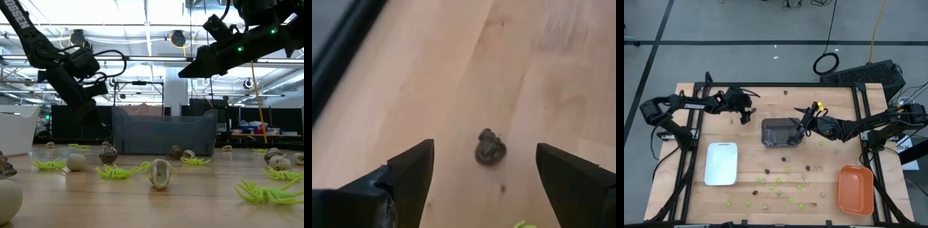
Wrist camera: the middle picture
TCP correction for the black frame rail at (320,95): Left 14.2 cm, up 1.1 cm.
end effector to the black frame rail at (320,95) axial: 8.0 cm.
